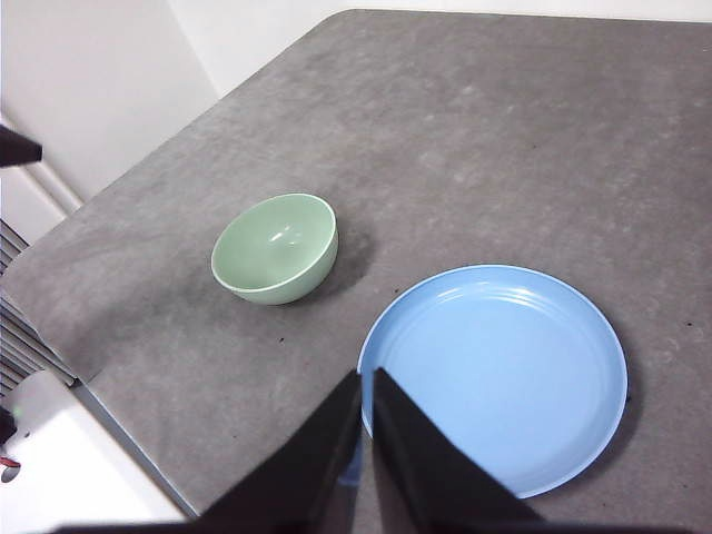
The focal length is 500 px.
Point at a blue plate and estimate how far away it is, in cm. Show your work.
Location: (510, 361)
Edges: (377, 319), (617, 422)
Apparent span = √((617 - 377)² + (422 - 319)²) = 261 px
Real span ≈ 19.7 cm
Distance from the camera = focal length · real span / apparent span = 500 · 19.7 / 261 = 37.7 cm
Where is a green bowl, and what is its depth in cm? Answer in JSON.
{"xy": [275, 253], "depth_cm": 58.1}
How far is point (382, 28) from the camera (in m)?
0.889
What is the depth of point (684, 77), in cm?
57.2
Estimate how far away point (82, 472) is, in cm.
45.4
